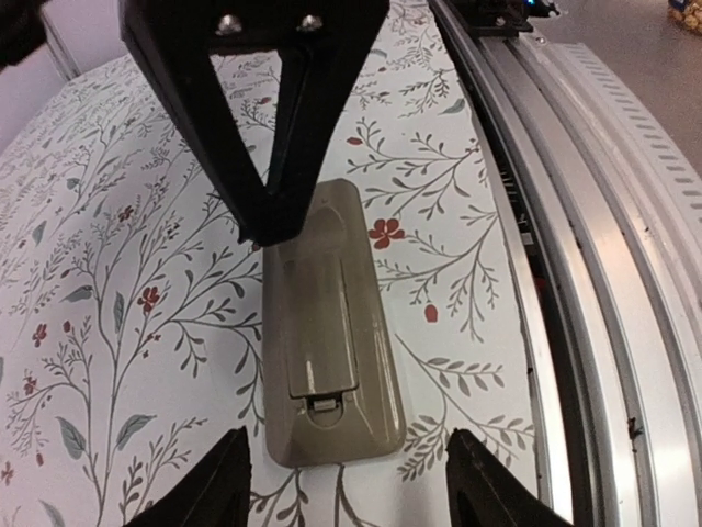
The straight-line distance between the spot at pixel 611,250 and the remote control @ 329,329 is 14.0 centimeters.
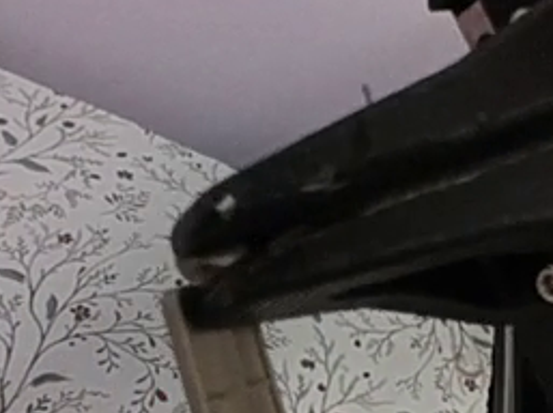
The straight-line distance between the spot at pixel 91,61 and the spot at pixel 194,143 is 16.1 centimeters.
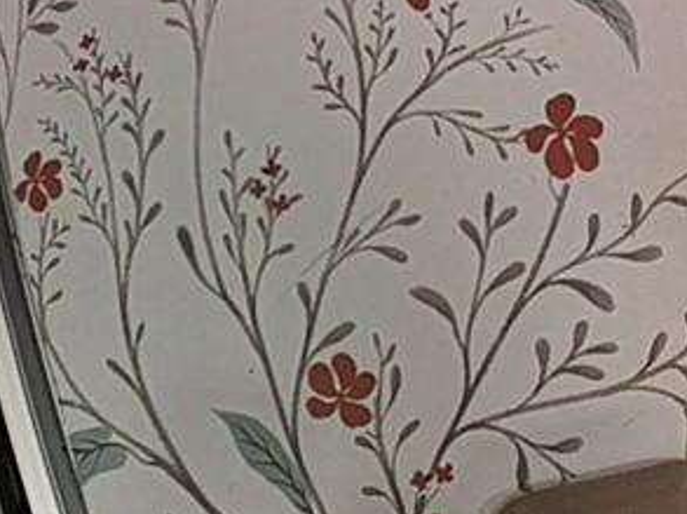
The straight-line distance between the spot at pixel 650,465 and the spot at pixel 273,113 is 11.5 centimeters.
